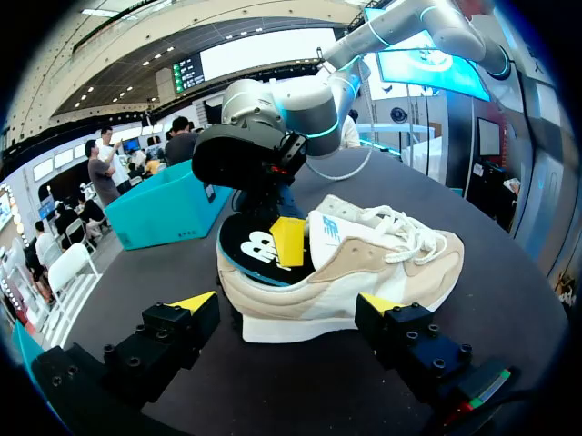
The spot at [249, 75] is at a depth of 210 inches.
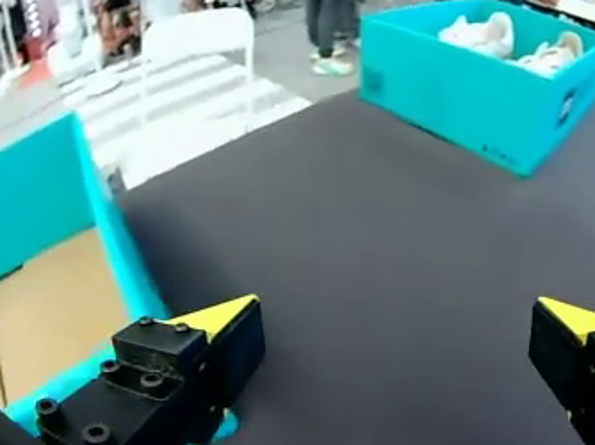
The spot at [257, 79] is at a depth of 103 inches.
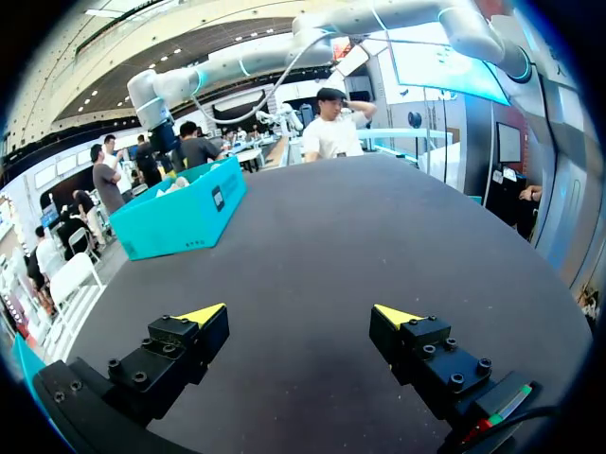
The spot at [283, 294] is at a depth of 10 inches.
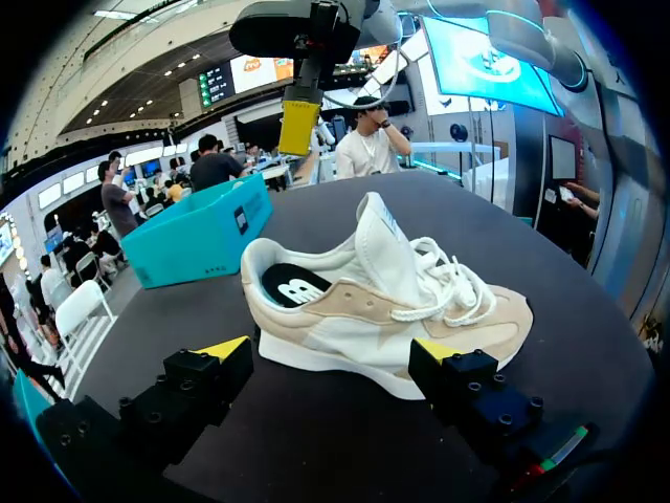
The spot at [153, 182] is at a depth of 167 inches.
